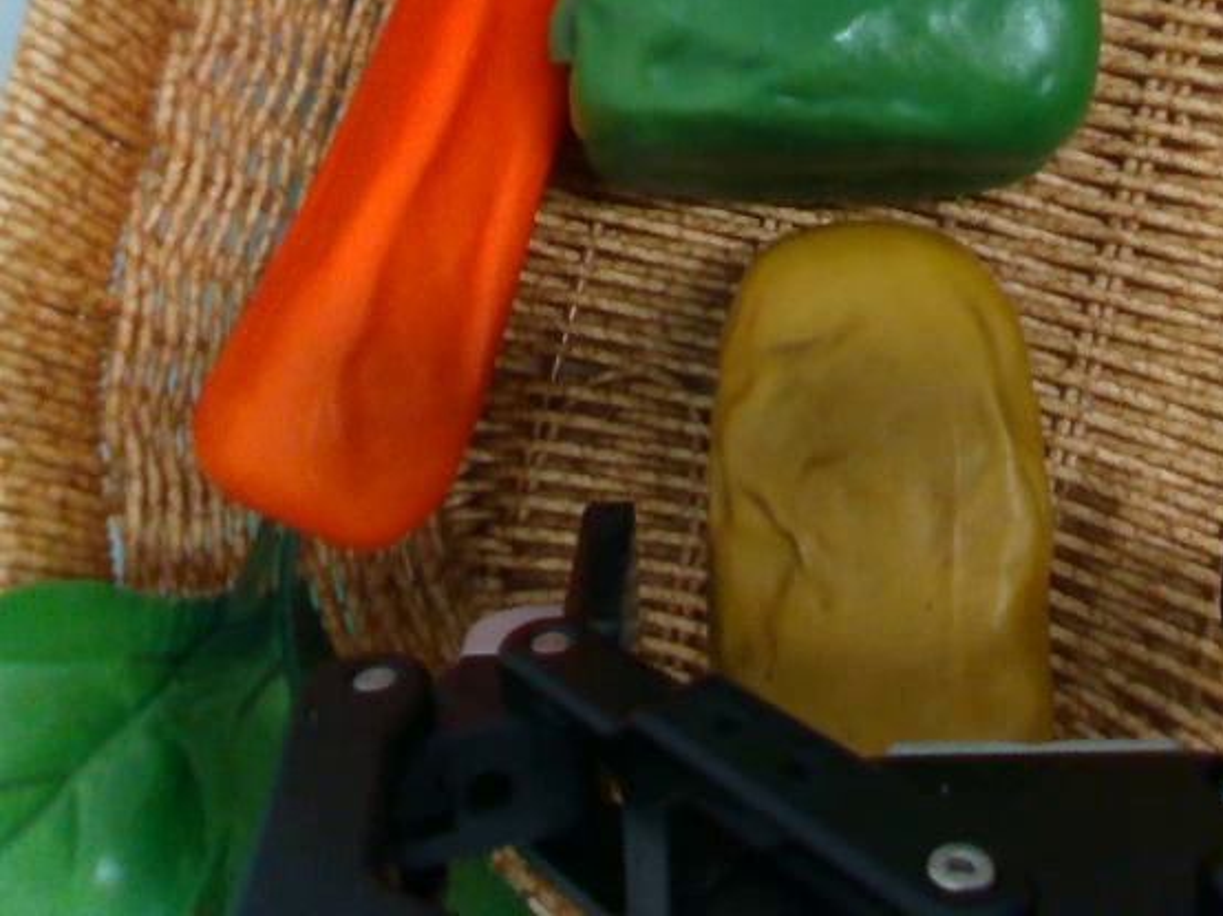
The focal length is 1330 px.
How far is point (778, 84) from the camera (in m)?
0.192
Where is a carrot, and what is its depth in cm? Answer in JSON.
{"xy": [385, 277], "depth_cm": 21.0}
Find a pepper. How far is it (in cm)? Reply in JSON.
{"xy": [831, 9], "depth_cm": 18.9}
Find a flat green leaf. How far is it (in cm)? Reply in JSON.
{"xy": [111, 738], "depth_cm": 18.8}
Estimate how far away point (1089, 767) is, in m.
0.116
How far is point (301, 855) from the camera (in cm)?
10.4
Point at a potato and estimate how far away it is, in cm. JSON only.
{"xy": [884, 473], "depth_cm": 18.4}
